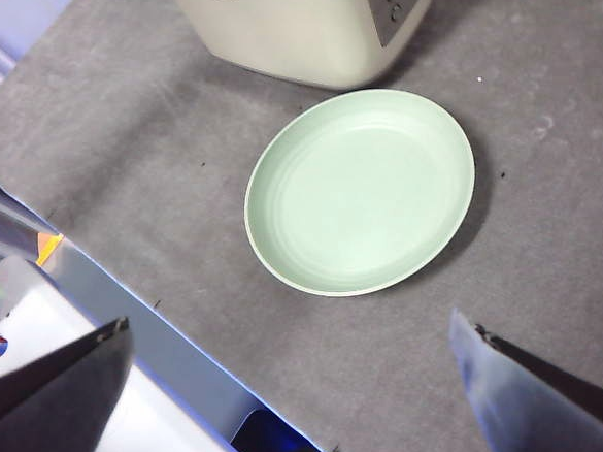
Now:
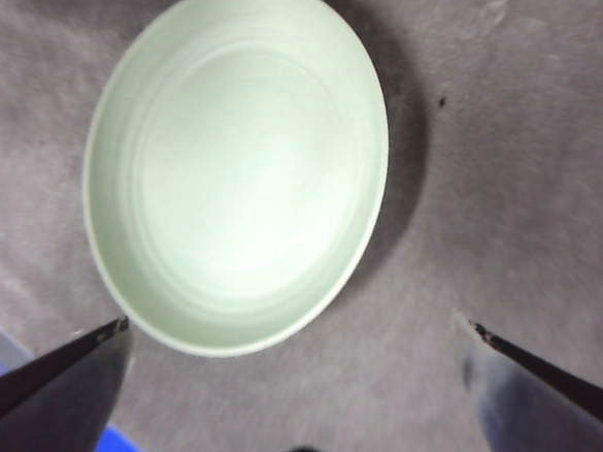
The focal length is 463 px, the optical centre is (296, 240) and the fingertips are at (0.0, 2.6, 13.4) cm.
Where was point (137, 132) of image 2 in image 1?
[289, 164]
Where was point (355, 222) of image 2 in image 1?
[441, 230]
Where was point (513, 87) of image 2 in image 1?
[547, 172]
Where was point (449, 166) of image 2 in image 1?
[504, 208]
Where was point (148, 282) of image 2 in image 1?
[278, 254]
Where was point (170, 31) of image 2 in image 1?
[328, 110]
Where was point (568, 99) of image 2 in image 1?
[578, 182]
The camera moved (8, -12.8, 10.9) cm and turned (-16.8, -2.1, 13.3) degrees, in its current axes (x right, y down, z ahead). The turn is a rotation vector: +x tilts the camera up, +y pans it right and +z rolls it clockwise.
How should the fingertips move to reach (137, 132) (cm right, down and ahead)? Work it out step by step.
Same point in image 1: (289, 164)
Lens distortion: small
Corrected for the turn = (289, 164) rotated by (16.8, 2.1, -13.3) degrees = (270, 17)
Shift in x = 270 - 137 = 133 px
Pixels from centre = 270 - 296 = -26 px
Depth = (focal length * move right - pixels from centre * move ahead) / shift = (463 * 8 - (-26) * 10.9) / 133 = (3704 - (-283.4)) / 133 = 3987.4 / 133 = 30.0 cm
Right of the camera = (x - centre x) * depth / focal length = (137 - 296) * 30.0 / 463 = -10.3 cm
Down from the camera = (y - centre y) * depth / focal length = (132 - 240) * 30.0 / 463 = -7.0 cm
Offset = (right, down, depth) - fingertips = (-10.3, -7.0, 30.0) - (0.0, 2.6, 13.4) = (-10.3, -9.6, 16.6) cm
Would the fingertips close on that exact spot? no
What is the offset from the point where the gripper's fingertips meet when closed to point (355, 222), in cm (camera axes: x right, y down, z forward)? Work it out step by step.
Same point in image 1: (441, 230)
Lens distortion: small
Corrected for the turn = (441, 230) rotated by (16.8, 2.1, -13.3) degrees = (446, 51)
Shift in y = 51 - 222 = -171 px
Pixels from centre = 51 - 240 = -189 px
Depth = (focal length * move down - pixels from centre * move ahead) / shift = (463 * (-12.8) - (-189) * 10.9) / (-171) = (-5926.4 - (-2060.1)) / (-171) = -3866.3 / (-171) = 22.6 cm
Right of the camera = (x - centre x) * depth / focal length = (355 - 296) * 22.6 / 463 = 2.9 cm
Down from the camera = (y - centre y) * depth / focal length = (222 - 240) * 22.6 / 463 = -0.9 cm
Offset = (right, down, depth) - fingertips = (2.9, -0.9, 22.6) - (0.0, 2.6, 13.4) = (2.9, -3.5, 9.2) cm
Would the fingertips close on that exact spot? no
